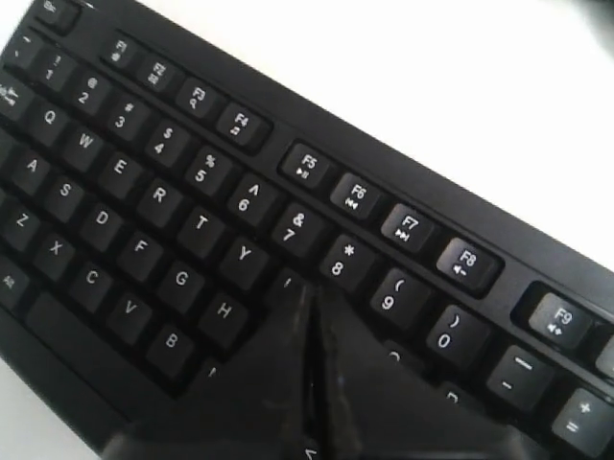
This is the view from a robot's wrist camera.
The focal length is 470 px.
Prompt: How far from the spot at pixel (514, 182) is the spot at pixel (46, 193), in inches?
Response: 6.6 in.

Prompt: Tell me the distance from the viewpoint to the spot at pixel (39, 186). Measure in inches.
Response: 7.0 in.

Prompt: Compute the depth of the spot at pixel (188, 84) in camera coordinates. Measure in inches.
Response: 6.6 in.

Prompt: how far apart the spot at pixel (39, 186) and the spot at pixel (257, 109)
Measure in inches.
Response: 3.5 in.

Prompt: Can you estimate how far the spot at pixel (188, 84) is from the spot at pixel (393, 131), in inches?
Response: 3.0 in.

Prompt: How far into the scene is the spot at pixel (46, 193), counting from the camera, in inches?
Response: 7.0 in.

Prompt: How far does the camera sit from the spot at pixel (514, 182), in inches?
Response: 6.4 in.

